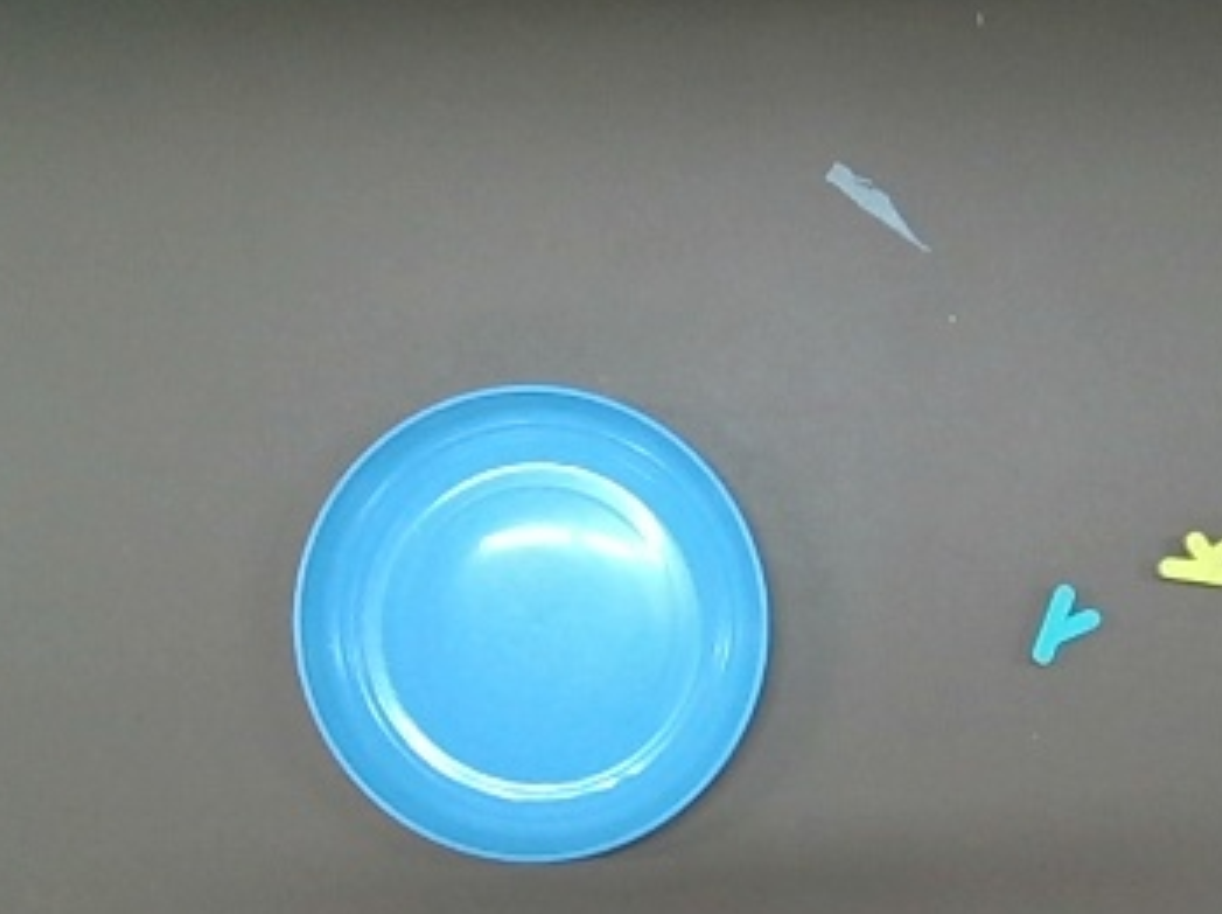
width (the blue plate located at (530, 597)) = 198 millimetres
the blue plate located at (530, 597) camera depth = 580 millimetres
